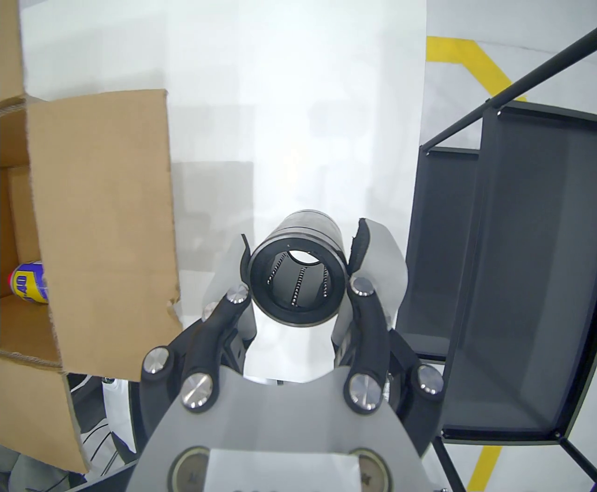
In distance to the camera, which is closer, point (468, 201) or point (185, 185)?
point (185, 185)

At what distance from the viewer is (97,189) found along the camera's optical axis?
14.9cm

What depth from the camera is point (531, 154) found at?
432 millimetres

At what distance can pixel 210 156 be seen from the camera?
0.295 m

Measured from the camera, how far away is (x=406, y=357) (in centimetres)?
7.3

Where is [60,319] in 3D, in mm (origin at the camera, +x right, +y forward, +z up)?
(-190, 169, -68)

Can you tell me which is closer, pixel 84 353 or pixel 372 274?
pixel 372 274

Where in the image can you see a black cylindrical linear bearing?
(299, 274)

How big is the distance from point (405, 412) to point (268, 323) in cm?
28.1

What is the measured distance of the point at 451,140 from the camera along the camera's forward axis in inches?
32.08

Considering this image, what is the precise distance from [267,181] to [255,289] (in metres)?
0.208

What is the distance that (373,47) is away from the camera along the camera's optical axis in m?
0.253

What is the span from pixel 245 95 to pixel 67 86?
11.17 inches

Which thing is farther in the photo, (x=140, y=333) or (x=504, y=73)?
(x=504, y=73)

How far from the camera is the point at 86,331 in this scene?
16.9 centimetres

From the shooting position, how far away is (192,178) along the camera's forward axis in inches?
11.92

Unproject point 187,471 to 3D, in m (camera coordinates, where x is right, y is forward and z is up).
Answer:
(-0.023, 0.044, -0.051)

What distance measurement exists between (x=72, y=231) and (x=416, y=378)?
22.5 centimetres
